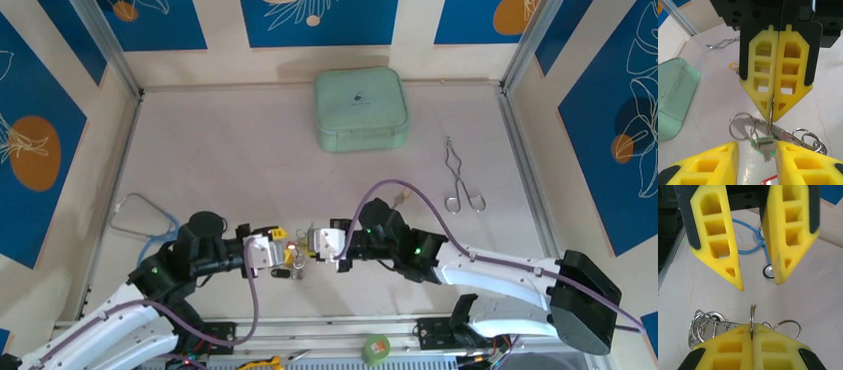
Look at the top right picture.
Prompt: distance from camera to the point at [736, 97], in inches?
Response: 15.9 inches.

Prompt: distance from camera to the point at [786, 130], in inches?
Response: 11.4 inches.

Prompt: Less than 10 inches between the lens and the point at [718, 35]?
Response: Nope.

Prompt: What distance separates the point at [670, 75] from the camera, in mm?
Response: 462 millimeters.

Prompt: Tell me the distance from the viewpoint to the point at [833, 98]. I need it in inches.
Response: 11.0 inches.

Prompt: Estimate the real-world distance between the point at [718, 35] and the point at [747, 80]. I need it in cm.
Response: 63.7 centimeters.

